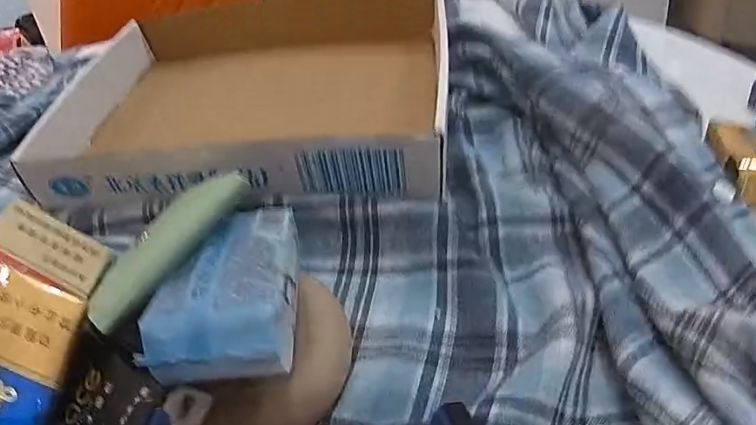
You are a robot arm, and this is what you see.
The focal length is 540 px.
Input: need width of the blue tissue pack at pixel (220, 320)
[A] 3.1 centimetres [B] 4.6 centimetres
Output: B
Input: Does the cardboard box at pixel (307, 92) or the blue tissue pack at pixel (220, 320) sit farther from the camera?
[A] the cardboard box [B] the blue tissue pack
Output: A
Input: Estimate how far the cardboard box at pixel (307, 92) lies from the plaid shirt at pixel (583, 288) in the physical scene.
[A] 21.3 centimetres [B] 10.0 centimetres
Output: A
